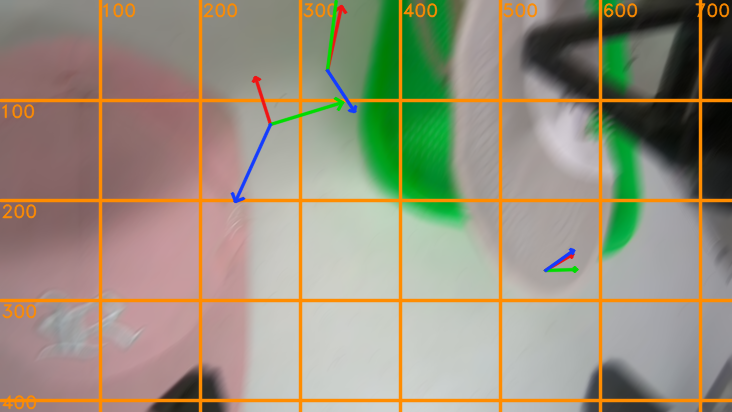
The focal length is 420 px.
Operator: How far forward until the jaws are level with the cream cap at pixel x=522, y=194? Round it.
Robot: 11 cm
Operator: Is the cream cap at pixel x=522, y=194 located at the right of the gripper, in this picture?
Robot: Yep
